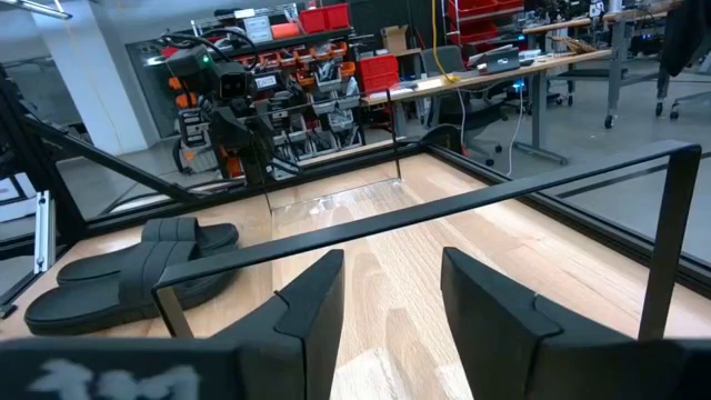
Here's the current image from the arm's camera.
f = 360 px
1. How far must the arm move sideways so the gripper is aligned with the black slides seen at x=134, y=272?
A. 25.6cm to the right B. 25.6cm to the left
B.
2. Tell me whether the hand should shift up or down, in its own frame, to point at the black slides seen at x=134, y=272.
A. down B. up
A.
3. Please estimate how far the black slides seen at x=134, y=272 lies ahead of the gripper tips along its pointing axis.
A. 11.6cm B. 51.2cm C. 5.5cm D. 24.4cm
D.
